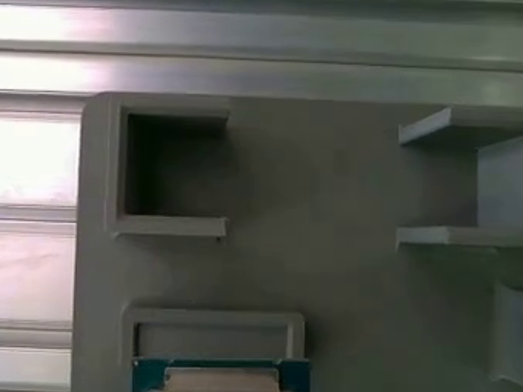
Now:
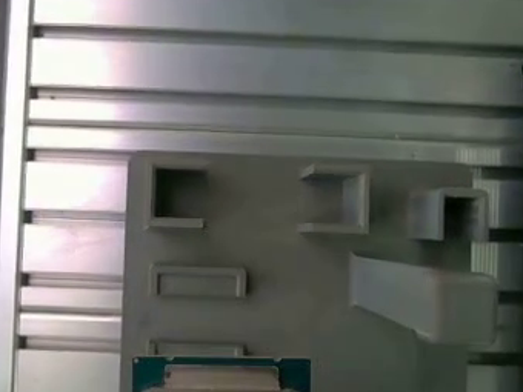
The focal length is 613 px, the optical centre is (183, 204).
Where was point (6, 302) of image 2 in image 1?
out of view
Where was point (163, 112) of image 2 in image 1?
[148, 25]
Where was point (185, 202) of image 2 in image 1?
[188, 186]
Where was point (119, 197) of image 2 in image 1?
[66, 180]
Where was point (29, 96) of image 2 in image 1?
out of view
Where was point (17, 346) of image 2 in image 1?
out of view
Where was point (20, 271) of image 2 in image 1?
out of view
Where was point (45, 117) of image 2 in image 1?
out of view
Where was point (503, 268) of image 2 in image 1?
out of view
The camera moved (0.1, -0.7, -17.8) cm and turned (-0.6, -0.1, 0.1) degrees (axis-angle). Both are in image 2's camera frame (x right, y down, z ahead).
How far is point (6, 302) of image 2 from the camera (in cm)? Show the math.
Match in image 1: out of view, so can't triangulate
Depth ≈ 38.8 cm
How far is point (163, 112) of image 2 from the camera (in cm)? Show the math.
Match in image 1: (148, 25)
Lens distortion: small
With the camera's turn undone = (148, 25) rotated by (0.6, 0.1, -0.1) degrees = (149, 18)
Parallax in y = 18 - 112 = -94 px
Pixels from centre = 18 - 204 = -186 px
Depth = (focal length · move down - pixels from centre · move ahead) / parallax = (613 · (-0.7) - (-186) · (-17.8)) / (-94) = (-429.1 - 3310.8) / (-94) = -3739.9 / (-94) = 39.8 cm
